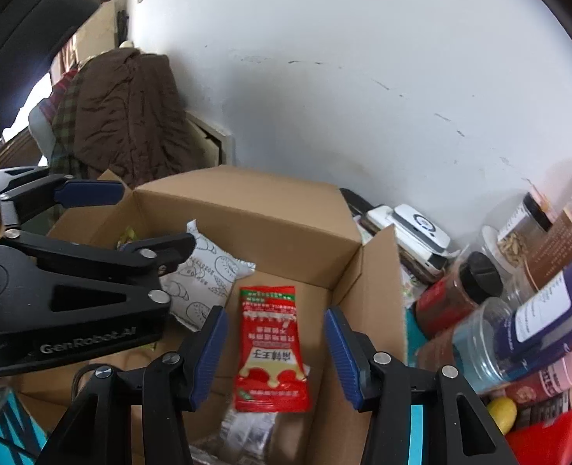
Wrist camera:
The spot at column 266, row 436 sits 12.0 cm from the camera.
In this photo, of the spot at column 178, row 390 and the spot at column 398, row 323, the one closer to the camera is the spot at column 178, row 390.
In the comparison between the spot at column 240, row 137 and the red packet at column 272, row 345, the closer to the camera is the red packet at column 272, row 345.
